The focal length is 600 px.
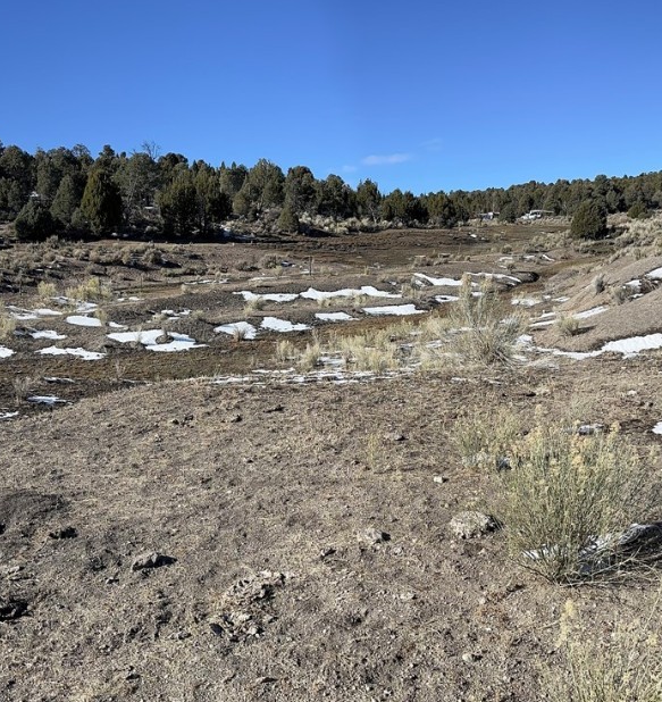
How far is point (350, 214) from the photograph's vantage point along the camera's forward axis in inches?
2784

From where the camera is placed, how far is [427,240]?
50.2 meters

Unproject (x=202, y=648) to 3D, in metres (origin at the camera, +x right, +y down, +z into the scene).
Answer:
(-0.64, 1.47, 2.96)

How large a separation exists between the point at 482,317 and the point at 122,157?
67.8m

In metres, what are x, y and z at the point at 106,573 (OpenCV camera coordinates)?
(-1.42, 1.40, 3.78)

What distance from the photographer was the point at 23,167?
5382 centimetres

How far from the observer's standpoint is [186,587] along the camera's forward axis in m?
3.54

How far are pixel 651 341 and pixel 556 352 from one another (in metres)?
1.69

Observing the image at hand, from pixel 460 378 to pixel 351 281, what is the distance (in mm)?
18083

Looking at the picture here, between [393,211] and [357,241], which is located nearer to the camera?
[357,241]

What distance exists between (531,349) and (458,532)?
31.3 feet

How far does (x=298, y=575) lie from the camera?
141 inches

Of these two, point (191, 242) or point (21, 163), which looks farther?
point (21, 163)

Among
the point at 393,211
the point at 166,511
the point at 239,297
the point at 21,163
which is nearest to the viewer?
the point at 166,511

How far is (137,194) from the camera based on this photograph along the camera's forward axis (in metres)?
52.2

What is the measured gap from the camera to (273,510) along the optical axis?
447 cm

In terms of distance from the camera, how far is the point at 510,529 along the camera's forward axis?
3555mm

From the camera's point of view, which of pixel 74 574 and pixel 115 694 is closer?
pixel 115 694

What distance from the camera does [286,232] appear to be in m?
50.7

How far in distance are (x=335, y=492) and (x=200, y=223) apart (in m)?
45.9

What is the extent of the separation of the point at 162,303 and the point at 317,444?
52.4 ft

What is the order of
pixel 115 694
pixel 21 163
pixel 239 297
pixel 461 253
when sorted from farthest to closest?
pixel 21 163 > pixel 461 253 > pixel 239 297 > pixel 115 694

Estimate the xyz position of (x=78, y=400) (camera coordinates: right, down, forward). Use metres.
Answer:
(-4.40, 0.86, 10.48)
